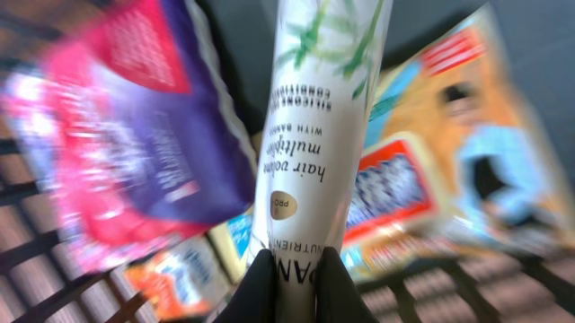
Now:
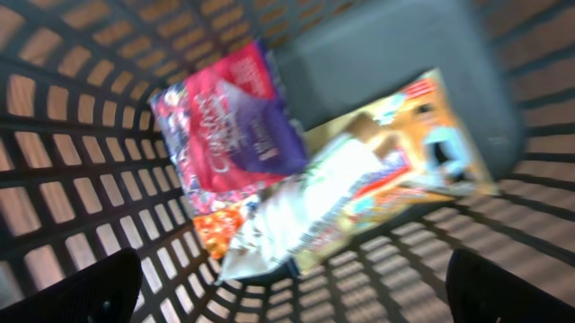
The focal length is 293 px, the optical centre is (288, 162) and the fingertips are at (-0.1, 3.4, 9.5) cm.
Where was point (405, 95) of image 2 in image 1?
[424, 67]
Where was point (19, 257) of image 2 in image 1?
out of view
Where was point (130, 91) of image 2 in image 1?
out of view
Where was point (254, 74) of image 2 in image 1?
[154, 50]
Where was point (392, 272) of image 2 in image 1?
out of view
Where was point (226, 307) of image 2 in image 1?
out of view
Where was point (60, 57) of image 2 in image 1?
out of view
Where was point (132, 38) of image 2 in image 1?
out of view
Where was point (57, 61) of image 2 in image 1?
out of view
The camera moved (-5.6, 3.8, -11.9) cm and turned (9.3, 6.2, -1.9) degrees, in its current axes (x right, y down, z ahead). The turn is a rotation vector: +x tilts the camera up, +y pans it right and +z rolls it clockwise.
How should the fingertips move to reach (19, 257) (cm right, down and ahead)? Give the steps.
Match in image 1: out of view, so can't triangulate
Depth: about 14.3 cm
Right of the camera: about -13.3 cm
Down from the camera: about 4.7 cm
Offset = (right, down, depth) - fingertips = (-13.3, 4.7, 14.3) - (-0.1, 3.4, 9.5) = (-13.2, 1.3, 4.8) cm
If I closed now, would that point be between the fingertips? no
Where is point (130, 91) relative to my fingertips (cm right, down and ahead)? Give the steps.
Match in image 1: out of view, so can't triangulate
Depth: about 24.9 cm
Right of the camera = (x - centre x) * depth / focal length = (130 - 288) * 24.9 / 293 = -13.4 cm
Down from the camera = (y - centre y) * depth / focal length = (91 - 162) * 24.9 / 293 = -6.0 cm
Offset = (right, down, depth) - fingertips = (-13.4, -6.0, 24.9) - (-0.1, 3.4, 9.5) = (-13.3, -9.4, 15.4) cm
If I closed now, would that point be between the fingertips? no
